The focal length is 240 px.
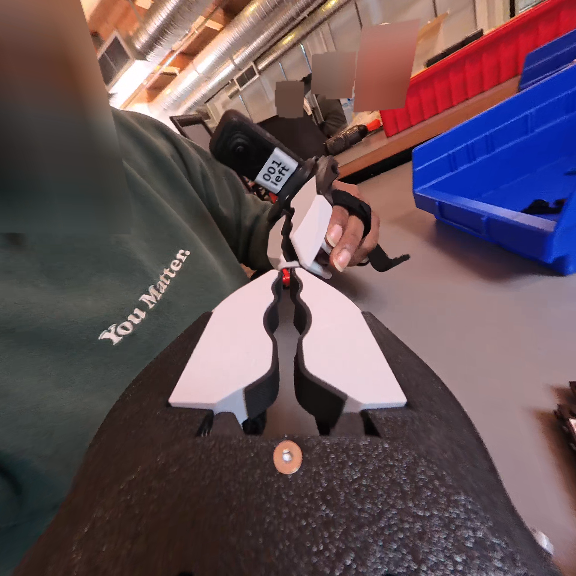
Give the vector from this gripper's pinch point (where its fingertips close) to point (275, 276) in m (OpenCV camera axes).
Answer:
(-0.006, 0.003, -0.026)

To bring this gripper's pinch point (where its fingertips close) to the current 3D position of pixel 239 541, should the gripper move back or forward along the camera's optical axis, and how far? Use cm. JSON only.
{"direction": "back", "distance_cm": 10.5}

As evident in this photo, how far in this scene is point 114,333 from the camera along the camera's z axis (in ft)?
0.66

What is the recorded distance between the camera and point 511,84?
0.52 m

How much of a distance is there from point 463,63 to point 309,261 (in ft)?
2.53

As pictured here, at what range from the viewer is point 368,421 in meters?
0.06

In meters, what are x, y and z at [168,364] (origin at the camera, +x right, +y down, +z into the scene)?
(-0.037, 0.023, 0.074)

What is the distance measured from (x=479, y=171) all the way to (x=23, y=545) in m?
0.58

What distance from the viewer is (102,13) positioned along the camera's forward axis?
2831 mm

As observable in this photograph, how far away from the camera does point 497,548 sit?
0.04 metres

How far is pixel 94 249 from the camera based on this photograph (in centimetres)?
21.3

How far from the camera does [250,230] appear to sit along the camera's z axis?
425 millimetres

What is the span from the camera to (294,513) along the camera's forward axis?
0.04 metres

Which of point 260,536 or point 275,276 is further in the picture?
point 275,276

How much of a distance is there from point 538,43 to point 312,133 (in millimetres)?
862

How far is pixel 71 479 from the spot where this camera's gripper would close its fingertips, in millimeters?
225

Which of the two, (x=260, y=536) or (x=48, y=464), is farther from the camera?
(x=48, y=464)

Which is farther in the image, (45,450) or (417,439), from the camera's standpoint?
(45,450)

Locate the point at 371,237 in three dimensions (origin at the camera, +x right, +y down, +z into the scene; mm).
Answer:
(76, -46, 220)

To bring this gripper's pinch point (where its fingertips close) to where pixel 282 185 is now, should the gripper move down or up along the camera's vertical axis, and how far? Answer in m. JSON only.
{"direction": "up", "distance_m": 0.102}

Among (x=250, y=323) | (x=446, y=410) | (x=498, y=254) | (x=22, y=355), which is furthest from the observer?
(x=498, y=254)

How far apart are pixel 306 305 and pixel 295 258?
70 millimetres

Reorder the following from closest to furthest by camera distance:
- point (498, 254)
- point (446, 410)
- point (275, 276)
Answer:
1. point (446, 410)
2. point (275, 276)
3. point (498, 254)

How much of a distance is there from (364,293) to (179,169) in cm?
28.9

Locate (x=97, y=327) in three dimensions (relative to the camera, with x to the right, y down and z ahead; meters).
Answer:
(-0.154, 0.032, 0.195)

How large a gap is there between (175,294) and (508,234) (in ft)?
1.03

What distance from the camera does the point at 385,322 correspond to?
0.24m
